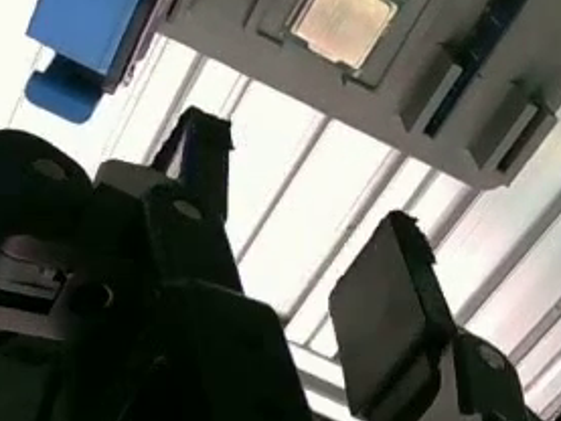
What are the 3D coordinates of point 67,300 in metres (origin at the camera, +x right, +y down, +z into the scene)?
(-0.028, 0.012, 0.105)

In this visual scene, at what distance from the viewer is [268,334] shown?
94 mm

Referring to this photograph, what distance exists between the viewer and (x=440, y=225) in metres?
0.39

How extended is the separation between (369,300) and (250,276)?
26.2cm

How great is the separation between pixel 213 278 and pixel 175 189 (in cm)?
2.3

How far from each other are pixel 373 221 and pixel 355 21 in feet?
0.35

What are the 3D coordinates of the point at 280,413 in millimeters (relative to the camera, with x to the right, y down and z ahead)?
(0, 21, 83)

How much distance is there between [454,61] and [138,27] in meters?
0.17

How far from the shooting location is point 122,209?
0.378 ft

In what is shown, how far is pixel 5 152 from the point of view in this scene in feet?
0.36

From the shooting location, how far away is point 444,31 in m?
0.34

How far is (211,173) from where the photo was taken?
0.451 feet

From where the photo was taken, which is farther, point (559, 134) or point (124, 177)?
point (559, 134)

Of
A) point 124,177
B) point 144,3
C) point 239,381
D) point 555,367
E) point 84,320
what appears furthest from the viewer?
point 555,367

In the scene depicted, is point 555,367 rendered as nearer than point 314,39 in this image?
No

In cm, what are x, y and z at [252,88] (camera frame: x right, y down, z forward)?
(-1.3, -5.4, 35.8)

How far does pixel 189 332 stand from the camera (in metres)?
0.09

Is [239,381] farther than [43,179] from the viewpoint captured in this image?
No

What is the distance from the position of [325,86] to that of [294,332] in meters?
0.14

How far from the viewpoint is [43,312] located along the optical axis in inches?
4.14

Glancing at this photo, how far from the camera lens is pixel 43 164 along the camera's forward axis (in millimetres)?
111

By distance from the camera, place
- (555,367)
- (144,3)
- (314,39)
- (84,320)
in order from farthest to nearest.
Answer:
(555,367) > (314,39) > (144,3) > (84,320)

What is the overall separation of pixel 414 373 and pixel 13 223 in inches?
2.60
